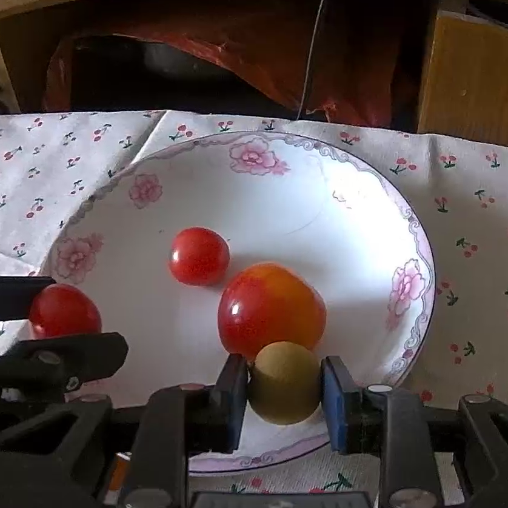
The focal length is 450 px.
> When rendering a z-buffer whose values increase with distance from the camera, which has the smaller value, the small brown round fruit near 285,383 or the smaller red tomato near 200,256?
the small brown round fruit
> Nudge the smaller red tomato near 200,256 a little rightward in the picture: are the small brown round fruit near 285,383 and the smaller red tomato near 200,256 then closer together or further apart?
closer together
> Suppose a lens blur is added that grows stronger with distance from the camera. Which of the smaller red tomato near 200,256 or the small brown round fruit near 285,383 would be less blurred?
the small brown round fruit
